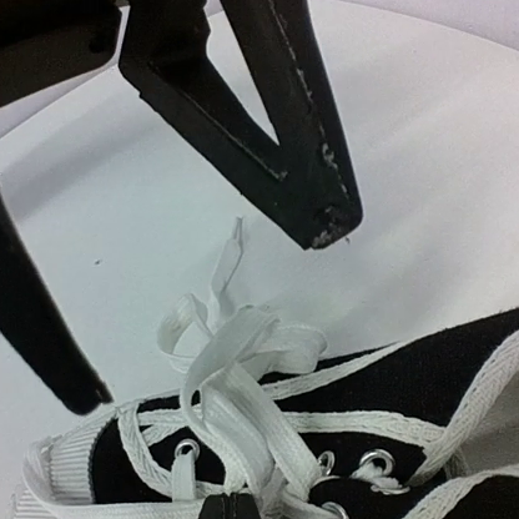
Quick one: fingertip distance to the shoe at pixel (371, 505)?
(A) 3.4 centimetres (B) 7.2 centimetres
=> (A) 3.4 centimetres
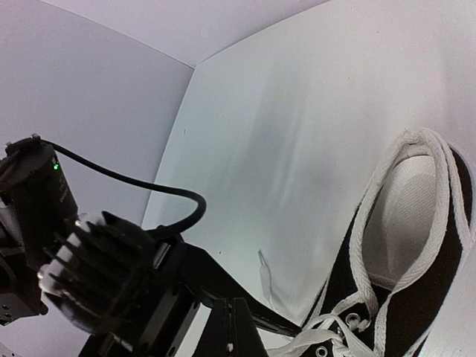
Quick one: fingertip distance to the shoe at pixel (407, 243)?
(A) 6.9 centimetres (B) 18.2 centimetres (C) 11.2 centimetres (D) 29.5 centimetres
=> (C) 11.2 centimetres
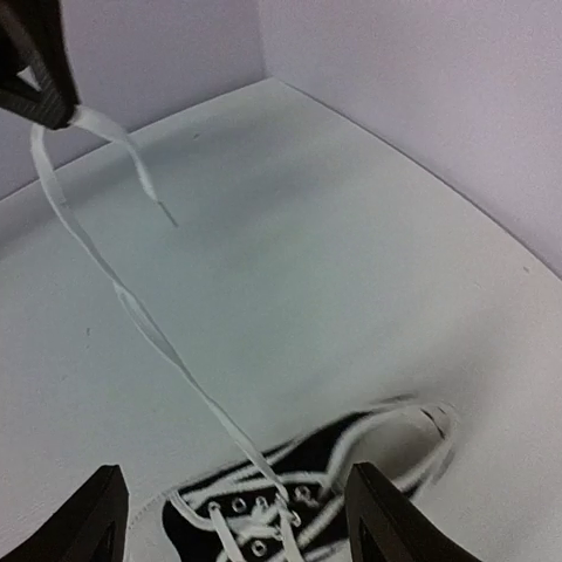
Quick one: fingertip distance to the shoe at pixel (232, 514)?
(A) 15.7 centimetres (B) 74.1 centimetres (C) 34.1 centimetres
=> (A) 15.7 centimetres
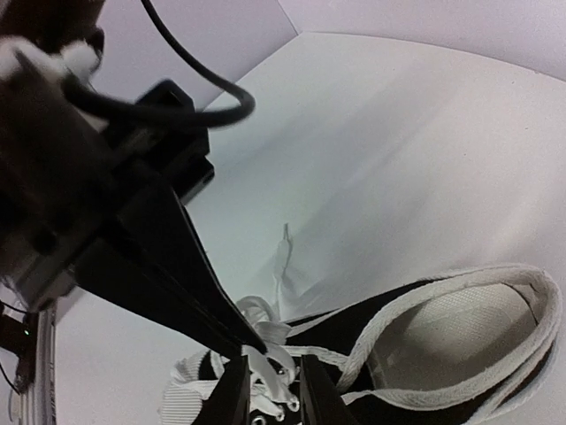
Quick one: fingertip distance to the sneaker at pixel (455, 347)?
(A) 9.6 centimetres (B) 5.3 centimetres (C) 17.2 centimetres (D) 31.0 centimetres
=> (A) 9.6 centimetres
